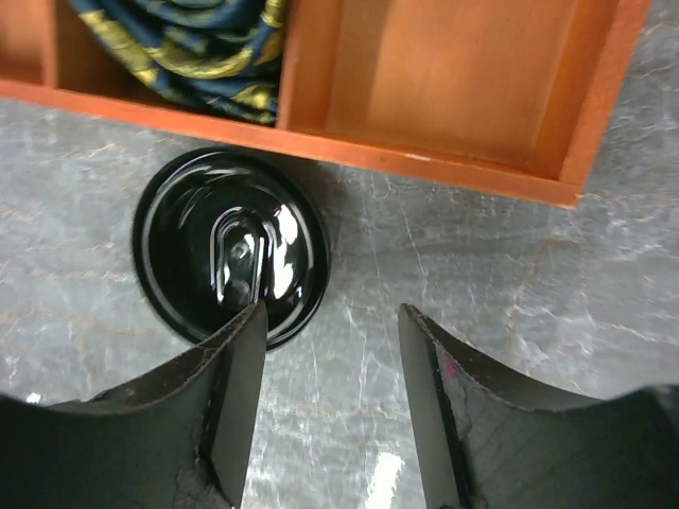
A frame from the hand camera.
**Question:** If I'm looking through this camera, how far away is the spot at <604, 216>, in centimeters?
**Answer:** 15.8 centimeters

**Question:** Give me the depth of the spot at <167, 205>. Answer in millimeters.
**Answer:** 178 millimeters

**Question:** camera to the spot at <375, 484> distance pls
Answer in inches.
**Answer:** 8.6 inches

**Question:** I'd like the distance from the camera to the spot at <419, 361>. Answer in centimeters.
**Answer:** 11.1 centimeters

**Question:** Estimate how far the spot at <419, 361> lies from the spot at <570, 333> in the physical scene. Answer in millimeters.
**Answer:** 98 millimeters

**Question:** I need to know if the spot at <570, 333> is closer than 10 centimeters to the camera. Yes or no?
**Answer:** no

